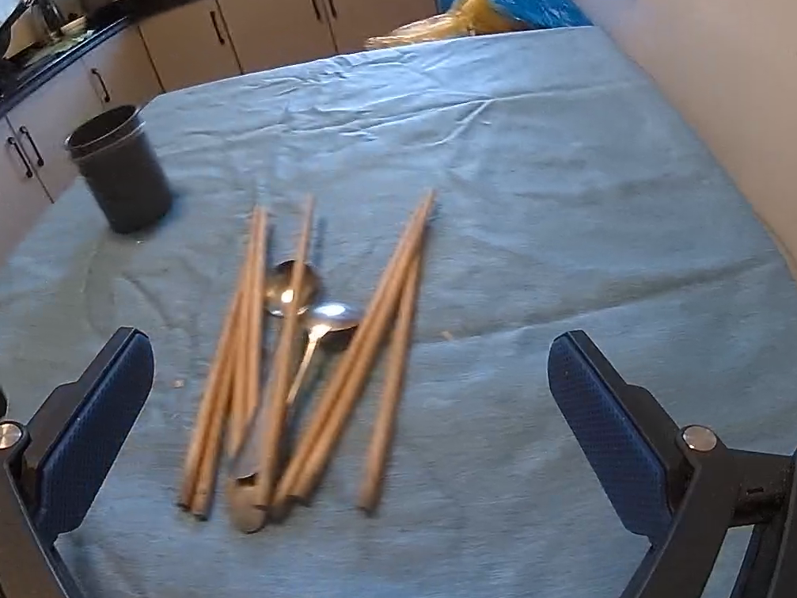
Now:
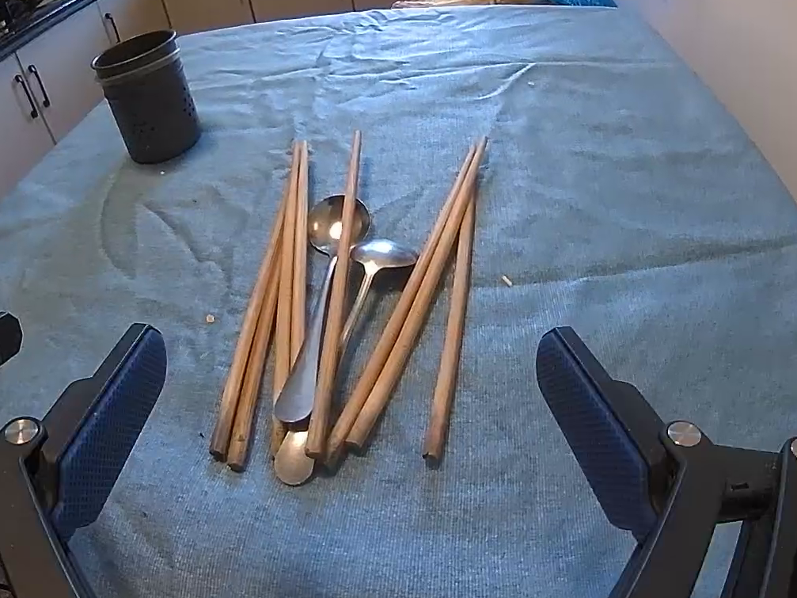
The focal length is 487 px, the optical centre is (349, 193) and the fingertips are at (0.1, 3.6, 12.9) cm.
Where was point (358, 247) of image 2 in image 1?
[307, 311]
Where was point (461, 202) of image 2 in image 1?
[407, 258]
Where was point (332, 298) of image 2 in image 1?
[280, 362]
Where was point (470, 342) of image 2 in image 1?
[408, 398]
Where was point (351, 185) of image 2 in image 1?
[301, 250]
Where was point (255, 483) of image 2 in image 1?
[215, 530]
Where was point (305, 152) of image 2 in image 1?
[264, 217]
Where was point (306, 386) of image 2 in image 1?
[258, 444]
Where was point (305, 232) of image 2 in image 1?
[260, 298]
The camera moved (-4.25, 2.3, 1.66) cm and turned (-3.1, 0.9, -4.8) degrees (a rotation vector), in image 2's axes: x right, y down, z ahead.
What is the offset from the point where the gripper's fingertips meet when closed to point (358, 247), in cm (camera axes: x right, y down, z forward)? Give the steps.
Match in image 1: (307, 311)
Lens distortion: small
With the camera's turn undone = (307, 311) rotated by (3.1, -0.9, 4.8) degrees = (291, 279)
Parallax in x = 291 - 358 = -67 px
Pixels from centre = 291 - 349 = -58 px
Depth = (focal length * move right - pixels from centre * move ahead) / parallax = (487 * (-4.25) - (-58) * 1.66) / (-67) = (-2069.75 - (-96.28)) / (-67) = -1973.47 / (-67) = 29.5 cm
Right of the camera = (x - centre x) * depth / focal length = (358 - 349) * 29.5 / 487 = 0.5 cm
Down from the camera = (y - centre y) * depth / focal length = (247 - 193) * 29.5 / 487 = 3.3 cm
Offset = (right, down, depth) - fingertips = (0.5, 3.3, 29.5) - (0.1, 3.6, 12.9) = (0.4, -0.3, 16.6) cm
Between the fingers? no
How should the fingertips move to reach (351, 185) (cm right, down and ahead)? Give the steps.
Match in image 1: (301, 250)
Lens distortion: small
With the camera's turn undone = (301, 250) rotated by (3.1, -0.9, 4.8) degrees = (290, 219)
Parallax in x = 290 - 351 = -61 px
Pixels from centre = 290 - 349 = -59 px
Depth = (focal length * move right - pixels from centre * move ahead) / parallax = (487 * (-4.25) - (-59) * 1.66) / (-61) = (-2069.75 - (-97.94)) / (-61) = -1971.81 / (-61) = 32.3 cm
Right of the camera = (x - centre x) * depth / focal length = (351 - 349) * 32.3 / 487 = 0.1 cm
Down from the camera = (y - centre y) * depth / focal length = (185 - 193) * 32.3 / 487 = -0.5 cm
Offset = (right, down, depth) - fingertips = (0.1, -0.5, 32.3) - (0.1, 3.6, 12.9) = (0.0, -4.1, 19.4) cm
Between the fingers? no
